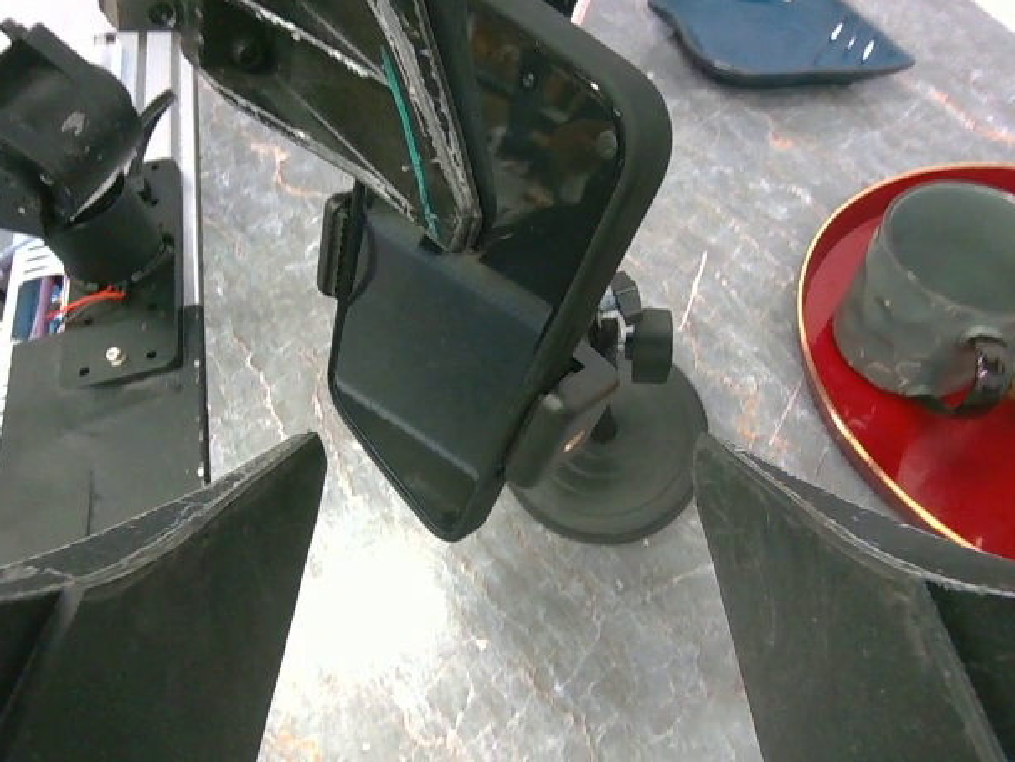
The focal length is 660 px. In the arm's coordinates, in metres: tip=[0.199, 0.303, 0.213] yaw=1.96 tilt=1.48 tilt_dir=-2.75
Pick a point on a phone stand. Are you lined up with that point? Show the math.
Phone stand: pixel (622, 484)
Going straight down, the gripper lands at: (516, 646)
Offset right in the image ≈ 0.055 m
Offset up in the image ≈ 0.074 m
Image right, in the arm's axes = (cos(yaw), sin(yaw)) = (cos(1.96), sin(1.96)) = (-0.379, 0.925)
Image up, in the arm's axes = (-sin(yaw), cos(yaw)) = (-0.925, -0.379)
Move = offset right × image right + offset up × image up = 0.055 × (-0.379, 0.925) + 0.074 × (-0.925, -0.379) = (-0.089, 0.023) m
New position = tip + move = (0.199, 0.303) + (-0.089, 0.023) = (0.110, 0.326) m
Length of the move = √((-0.089)² + 0.023²) = 0.092 m
Lined up (within 0.02 m)? 0.092 ≥ 0.02, so no
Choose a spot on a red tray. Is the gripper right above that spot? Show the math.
Red tray: pixel (952, 476)
Going straight down, the gripper lands at: (516, 646)
Offset right in the image ≈ 0.234 m
Offset up in the image ≈ 0.079 m
Image right, in the arm's axes = (cos(yaw), sin(yaw)) = (cos(1.96), sin(1.96)) = (-0.379, 0.925)
Image up, in the arm's axes = (-sin(yaw), cos(yaw)) = (-0.925, -0.379)
Move = offset right × image right + offset up × image up = 0.234 × (-0.379, 0.925) + 0.079 × (-0.925, -0.379) = (-0.162, 0.187) m
New position = tip + move = (0.199, 0.303) + (-0.162, 0.187) = (0.037, 0.490) m
Length of the move = √((-0.162)² + 0.187²) = 0.247 m
Lined up (within 0.02 m)? 0.247 ≥ 0.02, so no
